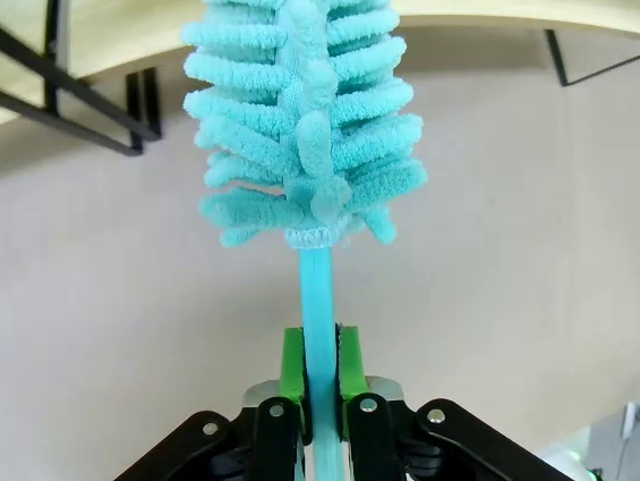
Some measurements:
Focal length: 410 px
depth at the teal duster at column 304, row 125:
9.7 cm
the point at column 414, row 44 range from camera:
33.6 cm
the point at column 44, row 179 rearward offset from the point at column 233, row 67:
21.3 cm
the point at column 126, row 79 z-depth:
31.2 cm
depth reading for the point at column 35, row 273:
31.3 cm
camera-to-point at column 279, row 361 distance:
34.4 cm
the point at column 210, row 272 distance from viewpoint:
33.2 cm
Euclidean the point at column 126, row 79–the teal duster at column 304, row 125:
29.3 cm
